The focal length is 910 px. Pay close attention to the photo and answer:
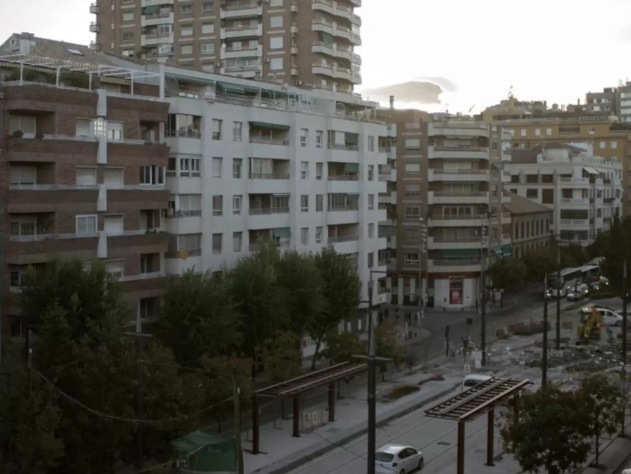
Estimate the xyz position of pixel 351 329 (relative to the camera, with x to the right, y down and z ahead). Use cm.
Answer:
(238, 624, 6196)

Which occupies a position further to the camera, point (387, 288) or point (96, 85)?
point (387, 288)

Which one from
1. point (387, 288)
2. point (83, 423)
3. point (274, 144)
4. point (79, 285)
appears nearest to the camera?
point (83, 423)

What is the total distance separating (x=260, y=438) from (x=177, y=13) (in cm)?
4837

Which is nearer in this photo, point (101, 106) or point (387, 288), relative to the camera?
point (101, 106)

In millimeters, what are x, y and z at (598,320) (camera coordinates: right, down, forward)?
(20037, 5882, 66272)

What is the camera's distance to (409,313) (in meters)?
76.9

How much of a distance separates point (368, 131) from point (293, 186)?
435 inches

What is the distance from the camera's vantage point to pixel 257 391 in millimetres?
34832

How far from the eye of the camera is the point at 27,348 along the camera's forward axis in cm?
3435

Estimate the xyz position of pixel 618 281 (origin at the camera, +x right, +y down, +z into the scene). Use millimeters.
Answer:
(26147, 3810, 80738)

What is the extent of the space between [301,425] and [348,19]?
46.4m

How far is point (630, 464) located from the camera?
37.0 meters

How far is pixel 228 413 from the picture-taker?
38.1 meters

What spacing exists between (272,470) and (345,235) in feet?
99.4

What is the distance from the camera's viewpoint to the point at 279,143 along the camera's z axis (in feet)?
183

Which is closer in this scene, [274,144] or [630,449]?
[630,449]

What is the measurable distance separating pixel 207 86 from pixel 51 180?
15.4 meters

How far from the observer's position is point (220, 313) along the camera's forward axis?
41097mm

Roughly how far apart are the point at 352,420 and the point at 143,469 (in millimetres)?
13867

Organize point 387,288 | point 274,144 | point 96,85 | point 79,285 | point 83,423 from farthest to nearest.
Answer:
point 387,288
point 274,144
point 96,85
point 79,285
point 83,423

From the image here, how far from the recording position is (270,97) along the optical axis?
6015cm

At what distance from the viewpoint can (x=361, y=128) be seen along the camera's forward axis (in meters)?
64.4
